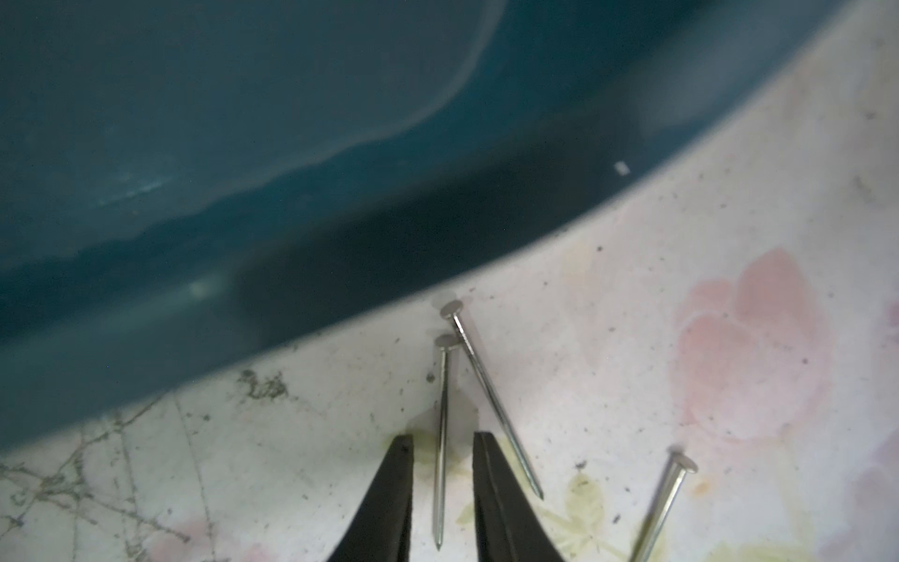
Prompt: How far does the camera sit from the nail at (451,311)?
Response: I'd say 0.088 m.

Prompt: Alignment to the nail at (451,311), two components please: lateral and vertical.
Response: 0.002 m to the right and 0.040 m up, then it's aligned.

